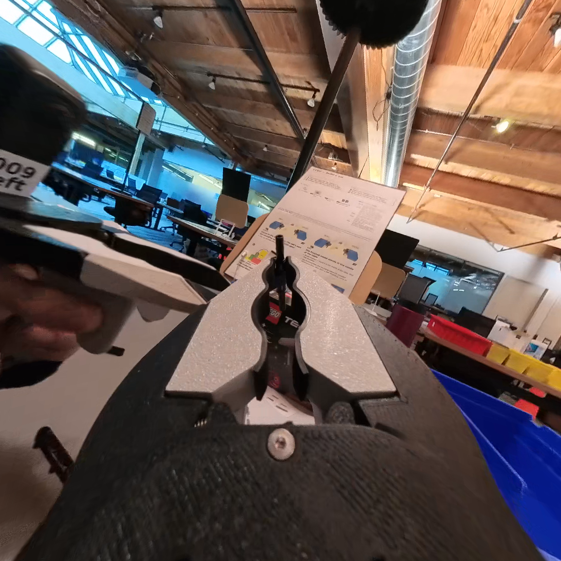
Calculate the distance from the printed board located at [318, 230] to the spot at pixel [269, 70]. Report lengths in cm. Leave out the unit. 378.8
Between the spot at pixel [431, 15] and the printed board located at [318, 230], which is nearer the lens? printed board located at [318, 230]
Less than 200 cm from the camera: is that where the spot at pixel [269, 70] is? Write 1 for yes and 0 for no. 0
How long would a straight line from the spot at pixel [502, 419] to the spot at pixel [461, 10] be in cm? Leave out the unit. 338.3
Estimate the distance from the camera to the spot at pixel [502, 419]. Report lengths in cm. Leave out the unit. 45.9
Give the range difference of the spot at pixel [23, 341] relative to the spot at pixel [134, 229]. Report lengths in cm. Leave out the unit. -441.7
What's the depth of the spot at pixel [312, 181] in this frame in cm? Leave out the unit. 68.2
